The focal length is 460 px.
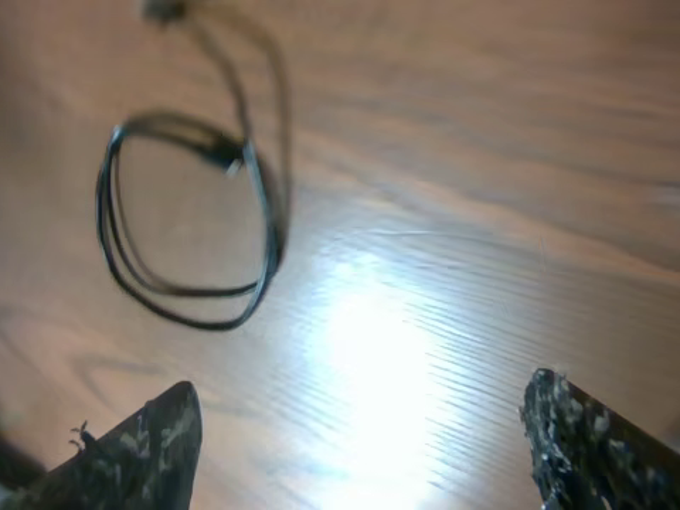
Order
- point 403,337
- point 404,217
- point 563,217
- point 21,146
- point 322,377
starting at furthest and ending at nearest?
point 21,146, point 322,377, point 403,337, point 404,217, point 563,217

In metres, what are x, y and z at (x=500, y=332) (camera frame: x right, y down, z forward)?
(0.089, 0.043, 0.253)

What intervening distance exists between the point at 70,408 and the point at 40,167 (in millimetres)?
228

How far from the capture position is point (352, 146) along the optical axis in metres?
0.256

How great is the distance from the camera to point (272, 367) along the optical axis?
1.066 feet

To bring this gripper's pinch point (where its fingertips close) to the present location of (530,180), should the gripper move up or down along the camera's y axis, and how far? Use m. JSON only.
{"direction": "up", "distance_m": 0.071}

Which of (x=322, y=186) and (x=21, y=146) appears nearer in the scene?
(x=322, y=186)

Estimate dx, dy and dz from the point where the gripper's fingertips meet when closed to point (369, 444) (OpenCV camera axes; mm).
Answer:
(17, 94, 216)

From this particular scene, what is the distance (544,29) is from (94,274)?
353 millimetres

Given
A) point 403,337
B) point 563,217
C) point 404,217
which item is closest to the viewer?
point 563,217

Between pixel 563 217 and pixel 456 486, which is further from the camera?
pixel 456 486

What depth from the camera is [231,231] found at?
0.305 metres

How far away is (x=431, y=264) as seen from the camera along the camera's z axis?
0.844 feet

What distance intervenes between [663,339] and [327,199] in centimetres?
19.0

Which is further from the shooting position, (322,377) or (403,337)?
(322,377)

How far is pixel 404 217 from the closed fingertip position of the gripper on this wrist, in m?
0.173

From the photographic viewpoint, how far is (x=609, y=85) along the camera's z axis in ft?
0.658

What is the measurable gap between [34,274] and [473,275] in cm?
36.8

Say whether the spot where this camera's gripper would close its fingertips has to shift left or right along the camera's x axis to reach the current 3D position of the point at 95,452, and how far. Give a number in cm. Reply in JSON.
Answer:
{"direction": "left", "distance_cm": 3.8}

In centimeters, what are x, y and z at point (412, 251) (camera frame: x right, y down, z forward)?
(4.2, -0.2, 26.0)

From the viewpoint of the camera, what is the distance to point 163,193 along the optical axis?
0.318 metres

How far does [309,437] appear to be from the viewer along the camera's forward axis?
33.1 cm

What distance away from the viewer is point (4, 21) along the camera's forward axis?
33.0 cm

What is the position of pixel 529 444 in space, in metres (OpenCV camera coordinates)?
(0.111, 0.111, 0.265)

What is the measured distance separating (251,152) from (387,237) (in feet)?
0.323

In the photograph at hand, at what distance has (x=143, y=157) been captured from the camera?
316 millimetres

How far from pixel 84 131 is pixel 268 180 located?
0.153 m
